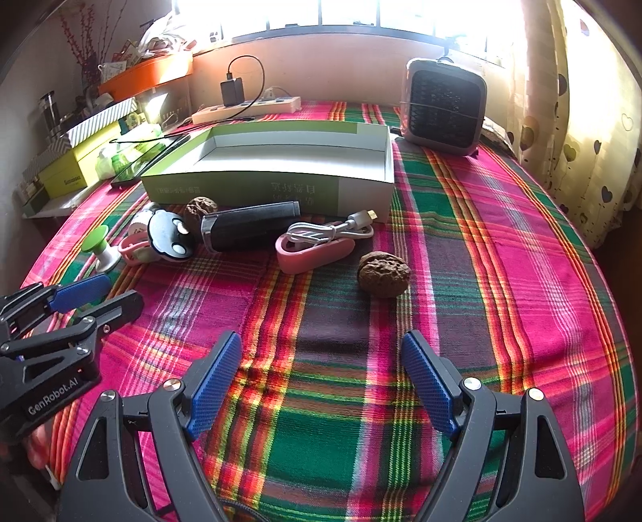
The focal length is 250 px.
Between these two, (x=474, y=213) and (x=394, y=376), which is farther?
(x=474, y=213)

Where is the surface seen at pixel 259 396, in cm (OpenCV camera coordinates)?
(-2.8, 6.0, 10.2)

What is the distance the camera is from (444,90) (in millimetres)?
221

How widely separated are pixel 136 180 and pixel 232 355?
1.062 ft

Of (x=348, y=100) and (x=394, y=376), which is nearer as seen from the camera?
(x=394, y=376)

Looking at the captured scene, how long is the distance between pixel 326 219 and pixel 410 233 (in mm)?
64

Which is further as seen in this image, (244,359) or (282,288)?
(282,288)

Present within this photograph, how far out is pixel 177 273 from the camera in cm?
15.4

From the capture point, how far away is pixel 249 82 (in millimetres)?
503

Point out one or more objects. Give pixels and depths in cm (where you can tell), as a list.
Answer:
- pink case (313,251): 14.2 cm
- white cable (333,231)
- lone walnut (384,272): 12.2 cm
- dark cylinder (248,231): 15.1 cm

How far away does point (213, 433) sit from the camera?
0.088 meters

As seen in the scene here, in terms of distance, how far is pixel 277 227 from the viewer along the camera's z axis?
0.152m

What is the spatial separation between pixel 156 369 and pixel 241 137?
29.7cm

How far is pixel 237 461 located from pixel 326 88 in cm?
68.3

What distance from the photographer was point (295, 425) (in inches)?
3.67

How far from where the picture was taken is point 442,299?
135 millimetres

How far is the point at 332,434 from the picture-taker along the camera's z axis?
9.0cm

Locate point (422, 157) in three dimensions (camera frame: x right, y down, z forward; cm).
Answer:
(13.0, -14.1, 27.1)
